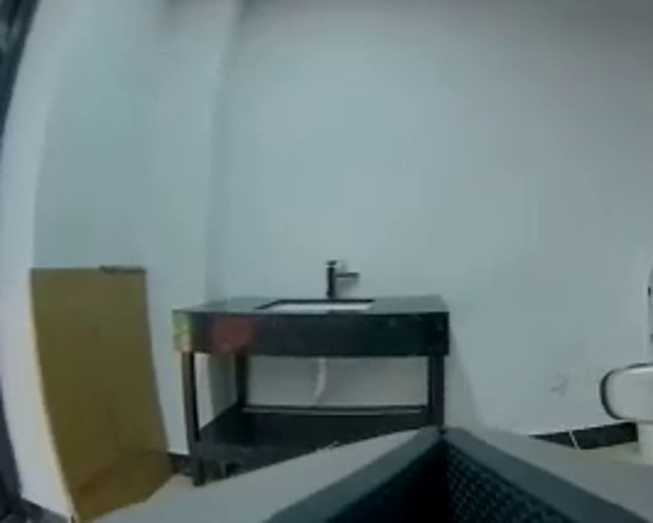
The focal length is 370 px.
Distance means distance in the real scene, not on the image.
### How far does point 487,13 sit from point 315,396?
Just about 2.16 m.

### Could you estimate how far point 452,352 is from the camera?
The camera is 1.70 m from point 452,352.

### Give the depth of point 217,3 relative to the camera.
About 1.78 m from the camera.

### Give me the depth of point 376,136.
Depth: 1.78 m.

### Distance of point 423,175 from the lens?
I'd estimate 1.72 m.

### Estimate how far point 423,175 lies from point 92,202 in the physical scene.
Best guess: 1.48 m.

